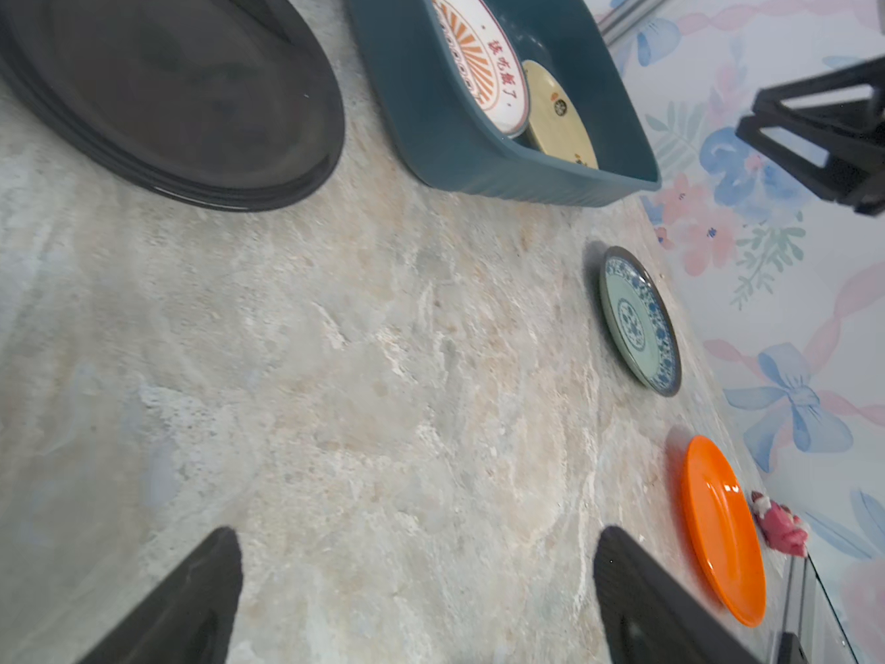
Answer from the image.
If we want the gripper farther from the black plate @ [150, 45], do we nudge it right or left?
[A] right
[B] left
[A]

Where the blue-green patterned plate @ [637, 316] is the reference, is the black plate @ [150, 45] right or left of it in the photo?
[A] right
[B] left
[B]

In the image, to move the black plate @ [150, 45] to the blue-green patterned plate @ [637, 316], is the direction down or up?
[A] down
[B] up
[A]

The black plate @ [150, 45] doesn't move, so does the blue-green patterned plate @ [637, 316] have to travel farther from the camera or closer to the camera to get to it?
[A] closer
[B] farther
[A]

